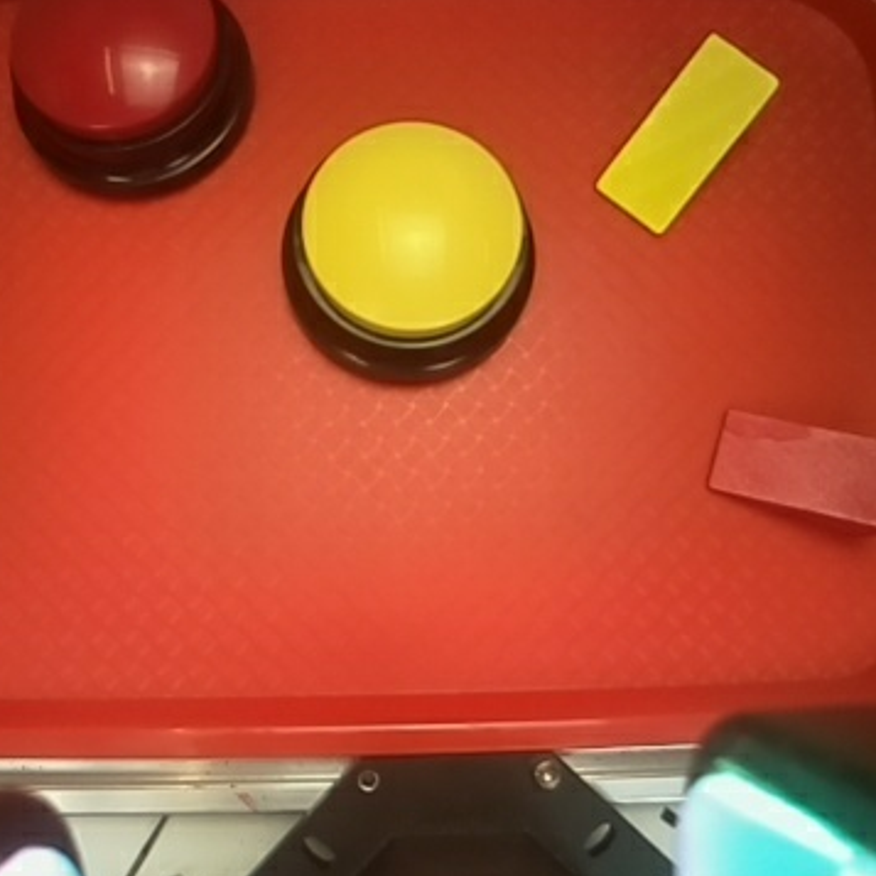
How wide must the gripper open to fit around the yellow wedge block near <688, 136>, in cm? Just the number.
3.0
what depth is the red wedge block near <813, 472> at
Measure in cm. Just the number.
28.0
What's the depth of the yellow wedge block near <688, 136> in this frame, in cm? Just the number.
28.6
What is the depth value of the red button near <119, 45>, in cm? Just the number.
26.7
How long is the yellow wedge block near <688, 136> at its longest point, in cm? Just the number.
6.8
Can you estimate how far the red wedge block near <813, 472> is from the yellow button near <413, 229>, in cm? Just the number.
16.1
